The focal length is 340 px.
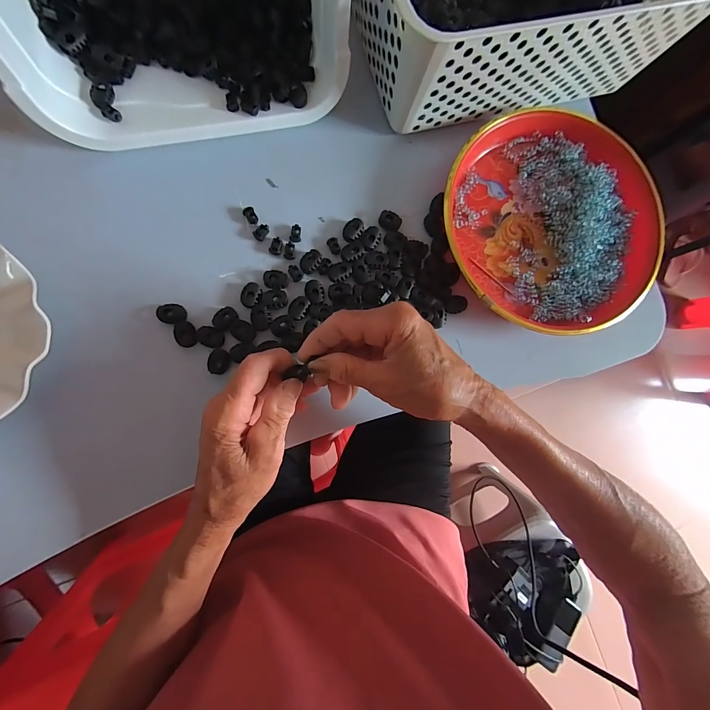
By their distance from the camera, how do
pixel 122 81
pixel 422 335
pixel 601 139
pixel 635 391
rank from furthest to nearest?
pixel 635 391, pixel 601 139, pixel 122 81, pixel 422 335

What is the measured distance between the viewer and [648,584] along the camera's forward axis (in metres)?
0.232

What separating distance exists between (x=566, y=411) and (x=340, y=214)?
6.069ft

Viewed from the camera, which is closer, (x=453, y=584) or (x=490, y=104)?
(x=490, y=104)

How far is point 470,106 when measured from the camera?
0.319m

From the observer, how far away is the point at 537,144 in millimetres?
350

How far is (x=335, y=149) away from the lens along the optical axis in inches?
12.84

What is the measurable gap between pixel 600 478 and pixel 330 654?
0.222m

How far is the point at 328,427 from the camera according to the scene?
0.306 metres

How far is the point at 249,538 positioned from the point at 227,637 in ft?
0.336

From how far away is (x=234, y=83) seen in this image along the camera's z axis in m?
0.298

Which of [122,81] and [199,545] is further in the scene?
[122,81]

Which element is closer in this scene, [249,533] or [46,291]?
[46,291]

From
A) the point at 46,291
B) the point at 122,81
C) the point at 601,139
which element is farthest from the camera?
the point at 601,139

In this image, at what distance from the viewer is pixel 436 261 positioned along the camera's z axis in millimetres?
330

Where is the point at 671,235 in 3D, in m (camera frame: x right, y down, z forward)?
(1.316, -0.496, 1.405)

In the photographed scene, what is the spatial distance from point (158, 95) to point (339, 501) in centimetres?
45.0

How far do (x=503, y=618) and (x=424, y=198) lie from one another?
2.628 ft

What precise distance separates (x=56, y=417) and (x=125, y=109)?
263 mm

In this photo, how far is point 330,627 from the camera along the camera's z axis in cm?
25.0

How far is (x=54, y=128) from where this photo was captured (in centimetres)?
25.8

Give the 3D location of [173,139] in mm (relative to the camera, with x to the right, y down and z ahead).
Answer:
(-160, -190, 299)

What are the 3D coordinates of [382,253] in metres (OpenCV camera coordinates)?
(0.026, -0.095, 0.317)
